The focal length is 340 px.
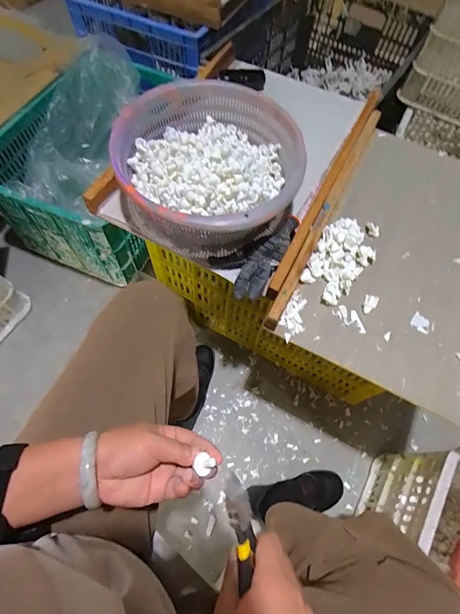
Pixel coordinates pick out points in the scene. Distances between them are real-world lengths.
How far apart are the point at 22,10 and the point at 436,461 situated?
2271mm

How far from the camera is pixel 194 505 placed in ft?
2.628

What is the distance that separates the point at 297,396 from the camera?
2.999 feet

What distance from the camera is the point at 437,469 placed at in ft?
2.037

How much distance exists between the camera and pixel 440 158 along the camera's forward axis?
76.7 cm

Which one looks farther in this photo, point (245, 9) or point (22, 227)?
point (245, 9)

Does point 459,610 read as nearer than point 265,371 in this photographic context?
Yes

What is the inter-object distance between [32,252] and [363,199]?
967 mm

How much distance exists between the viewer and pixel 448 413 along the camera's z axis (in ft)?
1.716

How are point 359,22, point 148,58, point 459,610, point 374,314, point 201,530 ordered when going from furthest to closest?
point 359,22 → point 148,58 → point 201,530 → point 374,314 → point 459,610

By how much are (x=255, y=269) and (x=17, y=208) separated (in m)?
0.646

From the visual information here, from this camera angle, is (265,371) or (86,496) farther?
(265,371)

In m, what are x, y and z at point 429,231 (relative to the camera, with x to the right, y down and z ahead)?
(0.400, -0.152, 0.673)

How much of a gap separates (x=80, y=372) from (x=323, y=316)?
1.290 feet

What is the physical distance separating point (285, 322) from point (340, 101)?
2.368ft

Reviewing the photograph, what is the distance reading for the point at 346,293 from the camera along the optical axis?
0.601 meters

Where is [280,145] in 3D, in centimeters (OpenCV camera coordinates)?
(9.9, -31.5, 65.7)

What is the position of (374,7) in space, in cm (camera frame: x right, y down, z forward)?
(47.3, -97.6, 109.8)

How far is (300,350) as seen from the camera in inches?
32.24

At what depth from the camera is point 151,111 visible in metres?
0.652

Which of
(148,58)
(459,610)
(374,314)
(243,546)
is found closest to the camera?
(243,546)

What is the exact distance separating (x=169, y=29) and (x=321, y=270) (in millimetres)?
863

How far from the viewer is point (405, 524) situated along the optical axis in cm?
63.3
